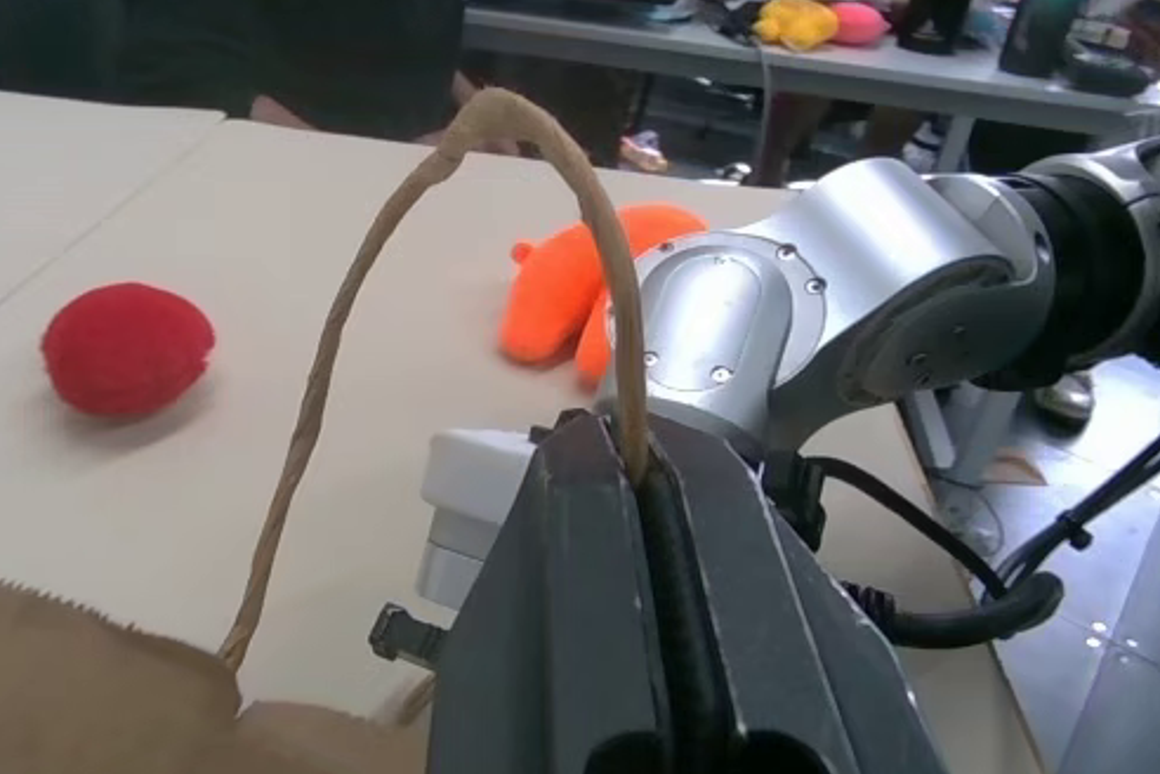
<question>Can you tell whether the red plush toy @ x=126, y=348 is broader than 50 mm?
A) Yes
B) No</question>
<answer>A</answer>
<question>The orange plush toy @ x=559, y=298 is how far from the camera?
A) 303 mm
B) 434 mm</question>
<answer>B</answer>
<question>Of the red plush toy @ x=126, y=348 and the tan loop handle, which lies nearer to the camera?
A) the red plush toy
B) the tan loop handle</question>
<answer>B</answer>
